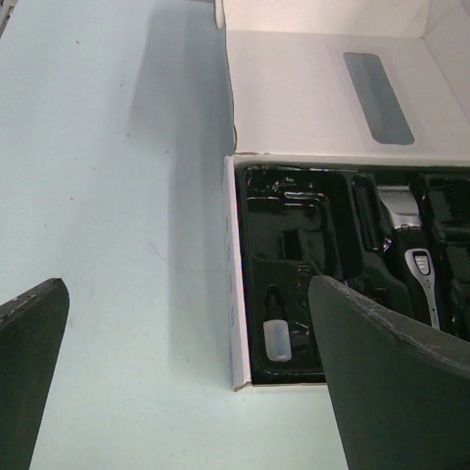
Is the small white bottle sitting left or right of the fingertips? right
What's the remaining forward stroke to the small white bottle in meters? 0.075 meters
